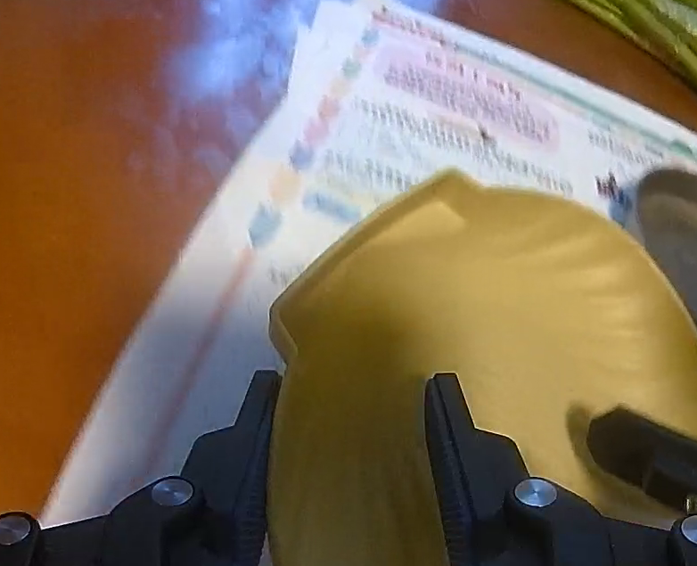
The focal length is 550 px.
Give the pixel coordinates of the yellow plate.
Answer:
[499, 340]

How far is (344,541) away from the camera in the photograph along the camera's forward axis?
0.12m

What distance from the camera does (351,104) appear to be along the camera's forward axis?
24.6cm

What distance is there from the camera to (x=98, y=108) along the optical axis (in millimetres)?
207

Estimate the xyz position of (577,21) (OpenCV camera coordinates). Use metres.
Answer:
(0.194, -0.220, 0.401)

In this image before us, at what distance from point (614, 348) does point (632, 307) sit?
1.5 cm

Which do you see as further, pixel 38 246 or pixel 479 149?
pixel 479 149

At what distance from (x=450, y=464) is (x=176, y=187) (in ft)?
0.48

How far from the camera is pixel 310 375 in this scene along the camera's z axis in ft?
0.42

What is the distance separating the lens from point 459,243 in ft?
0.54

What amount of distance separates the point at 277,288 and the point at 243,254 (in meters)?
0.02

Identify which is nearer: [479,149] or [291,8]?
[479,149]

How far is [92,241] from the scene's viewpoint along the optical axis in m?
0.17

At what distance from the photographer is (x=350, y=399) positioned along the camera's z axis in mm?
133

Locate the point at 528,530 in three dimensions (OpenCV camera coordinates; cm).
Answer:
(2.7, 3.8, 7.5)

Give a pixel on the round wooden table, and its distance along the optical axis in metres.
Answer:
(16,188), 0.175 metres

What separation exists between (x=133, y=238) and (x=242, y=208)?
0.135ft

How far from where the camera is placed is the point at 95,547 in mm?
71

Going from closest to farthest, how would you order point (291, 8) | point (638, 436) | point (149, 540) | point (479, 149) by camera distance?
1. point (149, 540)
2. point (638, 436)
3. point (479, 149)
4. point (291, 8)
